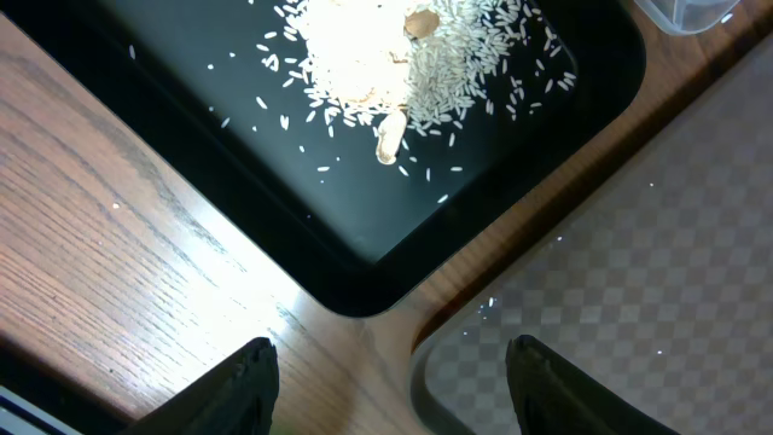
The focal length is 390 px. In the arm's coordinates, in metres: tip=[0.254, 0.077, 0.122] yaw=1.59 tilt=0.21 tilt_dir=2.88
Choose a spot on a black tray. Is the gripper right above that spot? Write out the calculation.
Black tray: pixel (358, 233)
Where the gripper would land: (374, 219)
Error right in the image ≈ -0.009 m
Error up in the image ≈ -0.009 m
Image right, in the arm's axes = (cos(yaw), sin(yaw)) = (cos(1.59), sin(1.59)) = (-0.019, 1.000)
Image up, in the arm's axes = (-sin(yaw), cos(yaw)) = (-1.000, -0.019)
Move = error right × image right + error up × image up = -0.009 × (-0.019, 1.000) + (-0.009) × (-1.000, -0.019) = (0.009, -0.009) m
New position = tip + move = (0.254, 0.077) + (0.009, -0.009) = (0.263, 0.068) m
Distance to move = √(0.009² + (-0.009)²) = 0.013 m
Lined up (within 0.02 m)? 0.013 < 0.02, so yes
